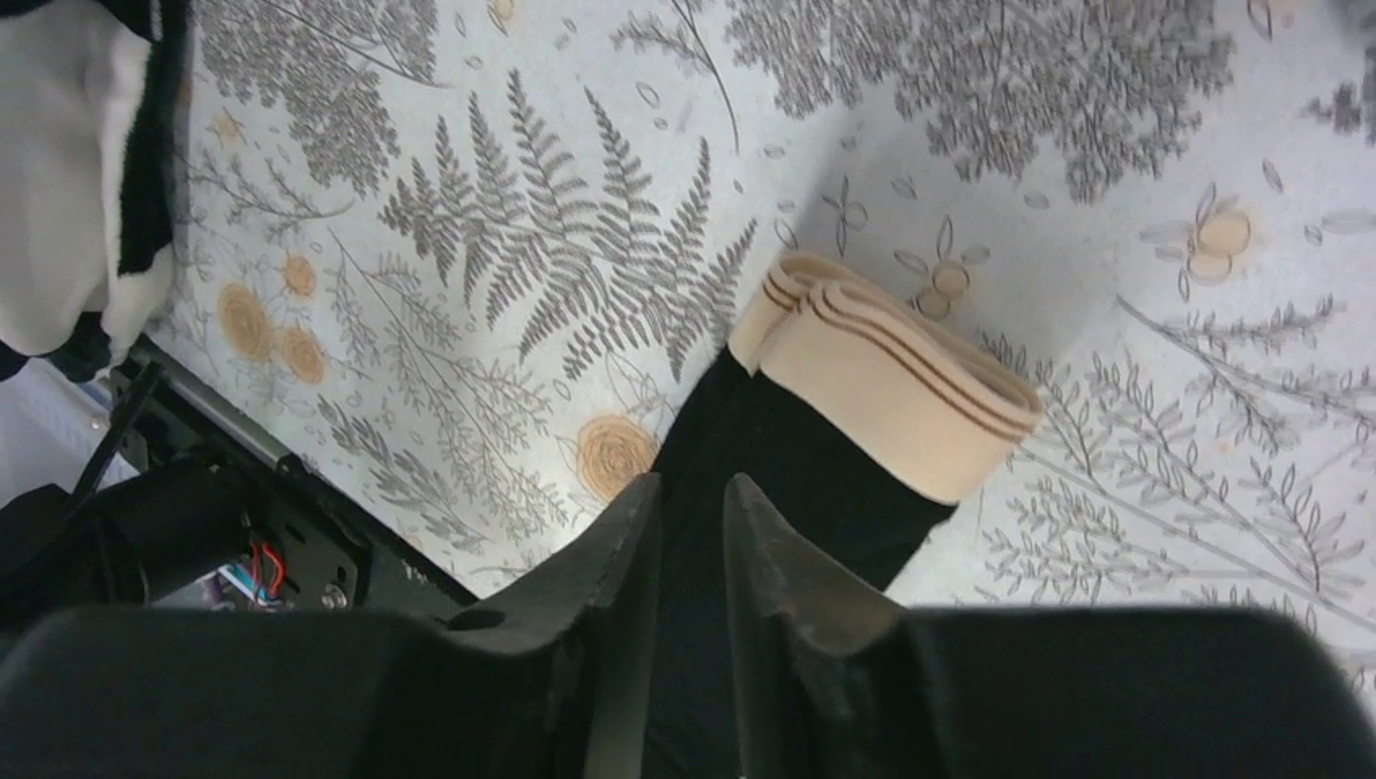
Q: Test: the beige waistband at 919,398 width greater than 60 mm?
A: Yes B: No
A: B: No
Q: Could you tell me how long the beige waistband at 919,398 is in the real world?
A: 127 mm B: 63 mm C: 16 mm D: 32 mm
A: B: 63 mm
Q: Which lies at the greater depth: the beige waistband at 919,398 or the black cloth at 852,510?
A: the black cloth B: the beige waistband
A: A: the black cloth
